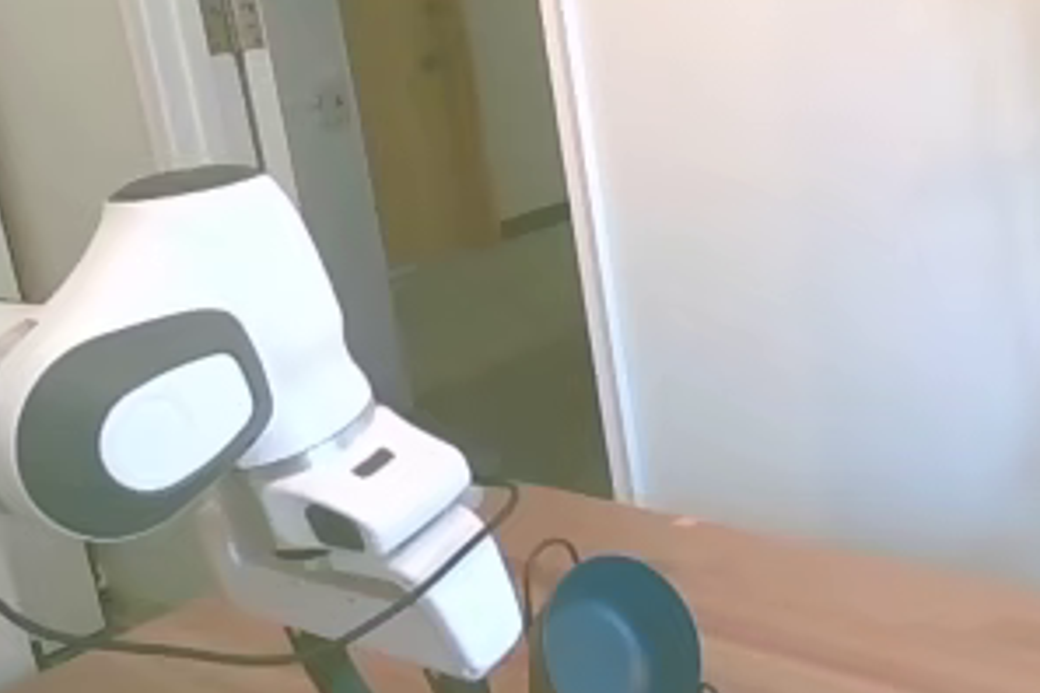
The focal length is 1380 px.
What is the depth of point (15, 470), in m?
0.543
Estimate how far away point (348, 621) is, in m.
0.699
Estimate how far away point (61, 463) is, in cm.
53.8
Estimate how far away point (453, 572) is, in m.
0.635
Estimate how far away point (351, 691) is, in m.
0.764
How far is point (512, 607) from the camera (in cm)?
66.0
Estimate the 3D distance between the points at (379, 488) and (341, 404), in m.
0.046
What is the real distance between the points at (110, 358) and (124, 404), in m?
0.019
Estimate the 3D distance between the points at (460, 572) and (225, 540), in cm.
17.1
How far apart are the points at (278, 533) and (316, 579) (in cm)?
5.8
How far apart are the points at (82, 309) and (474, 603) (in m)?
0.216
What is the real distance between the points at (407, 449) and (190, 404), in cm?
11.6
